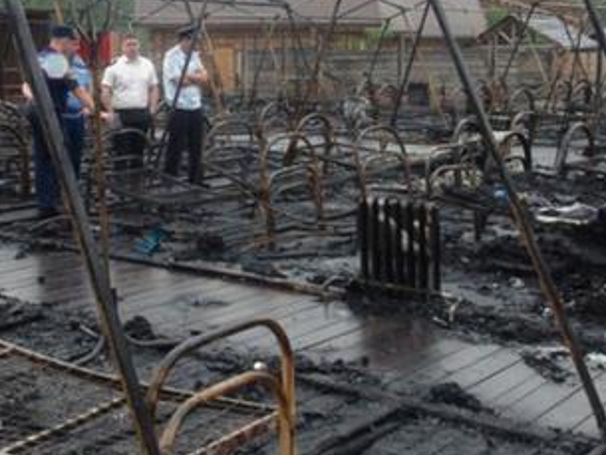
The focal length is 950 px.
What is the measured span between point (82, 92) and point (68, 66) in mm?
680

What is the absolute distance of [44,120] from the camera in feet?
7.00

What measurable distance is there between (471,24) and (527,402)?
2991cm

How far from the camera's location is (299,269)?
6861mm

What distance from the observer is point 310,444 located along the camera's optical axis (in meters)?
3.77

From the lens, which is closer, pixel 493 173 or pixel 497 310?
pixel 497 310

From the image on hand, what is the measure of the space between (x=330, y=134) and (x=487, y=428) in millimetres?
6488

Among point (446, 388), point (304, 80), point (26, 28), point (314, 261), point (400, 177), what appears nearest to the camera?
point (26, 28)

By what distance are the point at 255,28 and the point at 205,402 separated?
2397 centimetres

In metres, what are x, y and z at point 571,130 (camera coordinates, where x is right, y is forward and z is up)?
(3.08, 11.25, 1.14)

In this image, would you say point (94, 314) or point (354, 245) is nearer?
point (94, 314)

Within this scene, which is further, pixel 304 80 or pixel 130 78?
pixel 304 80

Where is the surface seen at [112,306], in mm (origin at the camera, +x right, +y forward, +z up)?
(-442, 2194, -183)

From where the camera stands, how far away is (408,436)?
13.0 feet

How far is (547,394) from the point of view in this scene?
448cm

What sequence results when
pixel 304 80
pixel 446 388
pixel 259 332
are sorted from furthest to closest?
pixel 304 80, pixel 259 332, pixel 446 388

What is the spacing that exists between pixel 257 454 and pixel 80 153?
5.51 m

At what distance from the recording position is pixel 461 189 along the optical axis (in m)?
8.77

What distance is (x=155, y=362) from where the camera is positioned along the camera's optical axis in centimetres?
474

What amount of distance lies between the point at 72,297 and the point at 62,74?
2.40 m

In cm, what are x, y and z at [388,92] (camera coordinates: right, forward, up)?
(181, 2033, 289)

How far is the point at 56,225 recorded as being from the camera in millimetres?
7827

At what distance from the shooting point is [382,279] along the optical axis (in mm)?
5937
